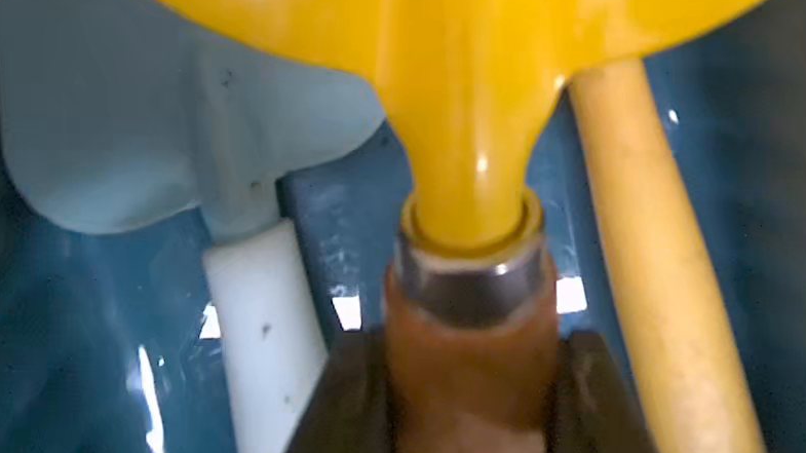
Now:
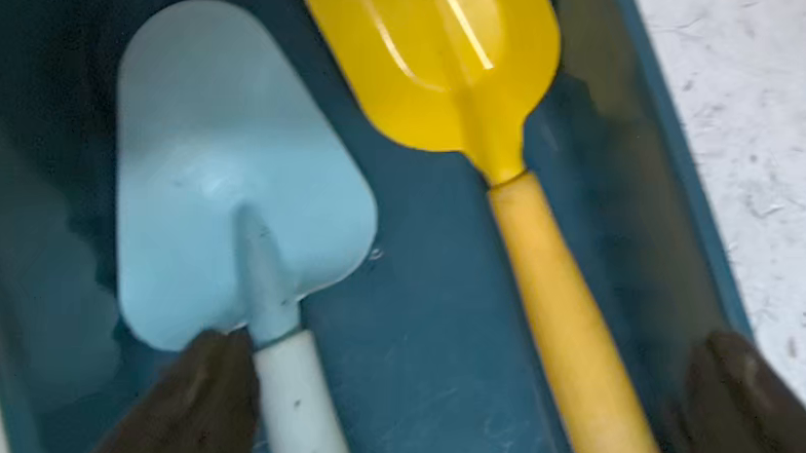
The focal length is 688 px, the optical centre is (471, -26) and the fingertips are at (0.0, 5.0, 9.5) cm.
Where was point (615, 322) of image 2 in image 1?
[718, 251]
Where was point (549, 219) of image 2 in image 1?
[648, 108]
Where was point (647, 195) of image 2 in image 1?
out of view
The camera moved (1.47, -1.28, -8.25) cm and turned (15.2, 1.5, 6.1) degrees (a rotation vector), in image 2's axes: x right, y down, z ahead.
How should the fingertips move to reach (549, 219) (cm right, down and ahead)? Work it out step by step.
Match in image 1: (648, 108)
Lens distortion: small
Corrected for the turn = (648, 108) rotated by (-15.2, -1.5, -6.1) degrees = (668, 289)
Disparity in x = 668 - 549 = 119 px
Pixels from centre = 668 - 471 = 197 px
Depth = (focal length * move right - pixels from centre * move ahead) / disparity = (688 * 1.47 - 197 * (-8.25)) / 119 = (1011.36 - (-1625.25)) / 119 = 2636.61 / 119 = 22.2 cm
Right of the camera: about 2.5 cm
Down from the camera: about 7.4 cm
Offset = (right, down, depth) - fingertips = (2.5, 7.4, 22.2) - (0.0, 5.0, 9.5) = (2.5, 2.4, 12.7) cm
If I closed now, would that point be between the fingertips? no
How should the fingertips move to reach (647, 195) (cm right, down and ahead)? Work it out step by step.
Match in image 1: out of view, so can't triangulate
Depth by eye: about 20.9 cm
Right of the camera: about 5.3 cm
Down from the camera: about 6.3 cm
Offset = (right, down, depth) - fingertips = (5.3, 6.3, 20.9) - (0.0, 5.0, 9.5) = (5.3, 1.3, 11.4) cm
If I closed now, would that point be between the fingertips? no
